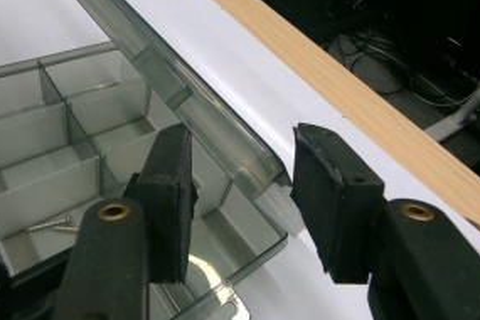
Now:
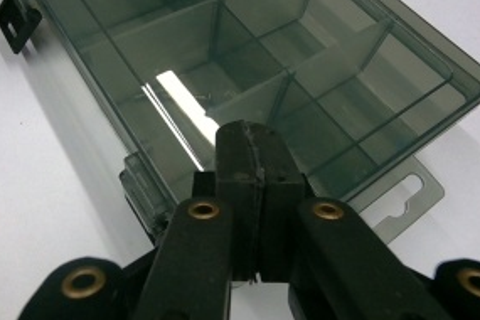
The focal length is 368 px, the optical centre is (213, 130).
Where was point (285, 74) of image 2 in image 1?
hidden
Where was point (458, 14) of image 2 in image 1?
hidden
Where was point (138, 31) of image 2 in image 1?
[31, 184]
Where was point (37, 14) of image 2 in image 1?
out of view
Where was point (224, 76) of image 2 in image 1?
hidden
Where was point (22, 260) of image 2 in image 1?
out of view
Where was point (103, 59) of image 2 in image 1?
out of view
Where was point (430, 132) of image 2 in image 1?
[243, 271]
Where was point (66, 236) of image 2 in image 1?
out of view
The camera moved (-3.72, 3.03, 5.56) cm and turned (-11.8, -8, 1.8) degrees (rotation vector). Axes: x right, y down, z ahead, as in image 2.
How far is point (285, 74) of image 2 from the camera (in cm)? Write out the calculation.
In image 1: hidden, so can't triangulate
Depth ≈ 14.0 cm
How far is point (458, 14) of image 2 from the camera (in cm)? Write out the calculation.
In image 1: hidden, so can't triangulate
Depth ≈ 23.4 cm
